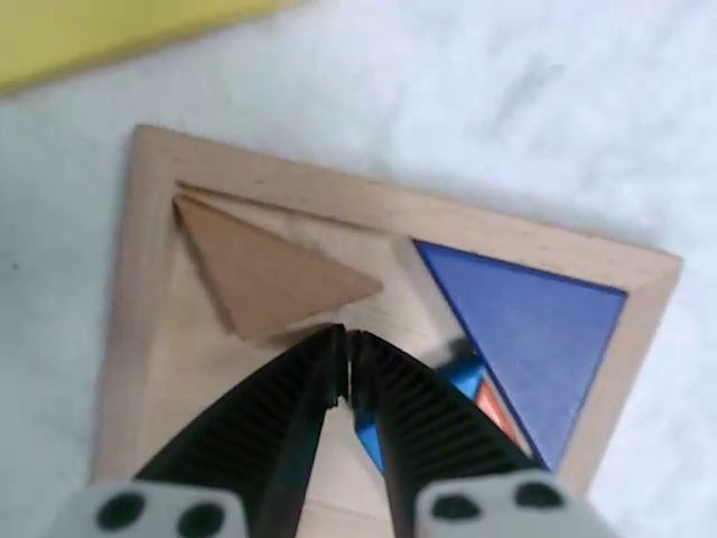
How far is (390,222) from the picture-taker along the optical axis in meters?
0.11

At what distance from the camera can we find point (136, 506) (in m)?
0.07

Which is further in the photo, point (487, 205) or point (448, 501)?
point (487, 205)

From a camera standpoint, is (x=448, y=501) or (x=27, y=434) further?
(x=27, y=434)

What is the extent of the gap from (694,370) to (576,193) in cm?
5.4

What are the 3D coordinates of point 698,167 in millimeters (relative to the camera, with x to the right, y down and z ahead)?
(72, -22, 111)

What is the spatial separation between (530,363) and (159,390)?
89mm

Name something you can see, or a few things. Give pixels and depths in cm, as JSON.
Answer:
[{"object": "blue triangle", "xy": [525, 325], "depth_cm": 11.4}, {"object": "brown triangle", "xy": [268, 269], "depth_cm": 11.1}, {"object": "tray", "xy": [152, 247], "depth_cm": 10.9}]

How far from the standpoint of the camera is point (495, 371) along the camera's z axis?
0.12 m

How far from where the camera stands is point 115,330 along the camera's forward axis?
11.7cm

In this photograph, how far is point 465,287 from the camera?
0.11m

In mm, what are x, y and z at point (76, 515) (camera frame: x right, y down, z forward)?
(-41, 34, 71)

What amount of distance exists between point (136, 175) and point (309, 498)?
0.291 ft

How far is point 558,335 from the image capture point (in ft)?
0.37

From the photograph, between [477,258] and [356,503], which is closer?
[477,258]

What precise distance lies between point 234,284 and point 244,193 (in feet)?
0.07

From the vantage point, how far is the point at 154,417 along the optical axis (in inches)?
4.93

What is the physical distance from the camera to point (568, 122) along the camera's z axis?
0.11 m
